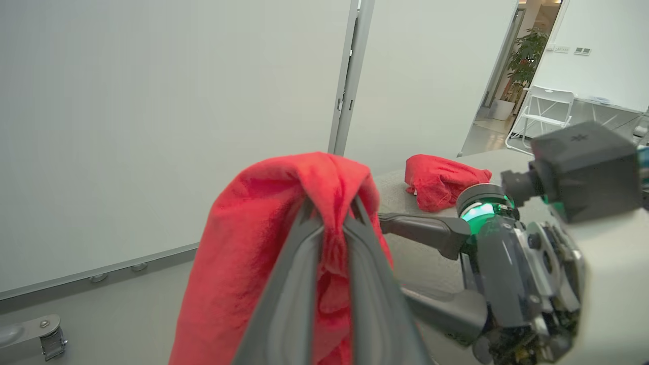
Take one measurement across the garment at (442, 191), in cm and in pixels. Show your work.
True size ≈ 11.2 cm
Edge pixels: (438, 210), (451, 160)
Size in the image = √((451 - 438)² + (210 - 160)²) = 52 px
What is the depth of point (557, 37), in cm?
311.8
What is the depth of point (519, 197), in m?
0.114
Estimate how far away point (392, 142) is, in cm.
105.6
